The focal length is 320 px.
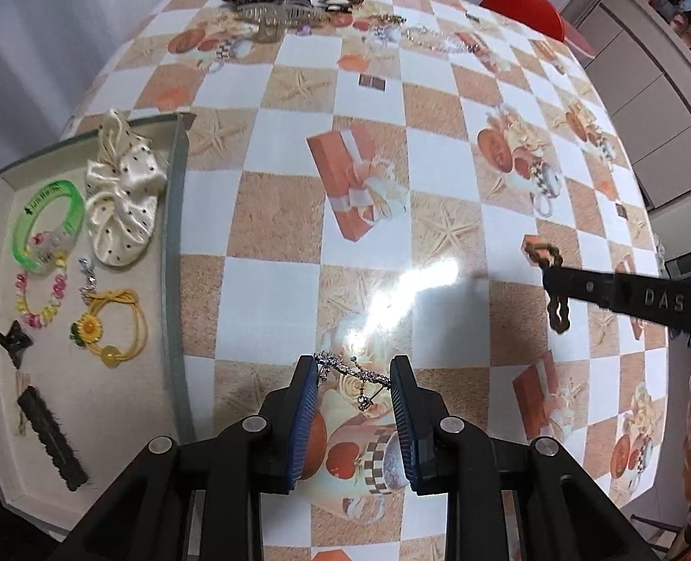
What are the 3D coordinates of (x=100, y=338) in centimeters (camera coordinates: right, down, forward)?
(-16.4, 3.8, 16.2)

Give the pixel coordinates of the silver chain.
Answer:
(351, 371)

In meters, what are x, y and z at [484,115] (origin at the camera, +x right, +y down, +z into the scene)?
(0.145, -0.174, 0.274)

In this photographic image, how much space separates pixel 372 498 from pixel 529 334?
17.4 centimetres

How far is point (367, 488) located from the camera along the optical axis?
17.6 centimetres

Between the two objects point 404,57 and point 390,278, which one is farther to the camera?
point 404,57

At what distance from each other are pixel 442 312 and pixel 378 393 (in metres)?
0.07

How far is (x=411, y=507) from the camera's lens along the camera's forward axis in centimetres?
17.5

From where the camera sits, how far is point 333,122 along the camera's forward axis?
0.24 meters

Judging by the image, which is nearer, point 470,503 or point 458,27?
point 470,503

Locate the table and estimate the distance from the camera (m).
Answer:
(289, 221), 0.211 m

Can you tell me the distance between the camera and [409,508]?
0.17 metres

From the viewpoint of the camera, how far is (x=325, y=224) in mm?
214

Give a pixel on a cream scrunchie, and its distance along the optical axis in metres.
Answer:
(121, 211), 0.153 metres

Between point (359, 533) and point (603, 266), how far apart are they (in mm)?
346

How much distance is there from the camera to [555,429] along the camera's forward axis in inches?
8.10

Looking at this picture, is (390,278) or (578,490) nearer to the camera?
(578,490)

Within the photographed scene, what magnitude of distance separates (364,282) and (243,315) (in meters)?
0.08

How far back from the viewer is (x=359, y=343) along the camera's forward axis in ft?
0.65

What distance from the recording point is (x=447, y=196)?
0.780 ft
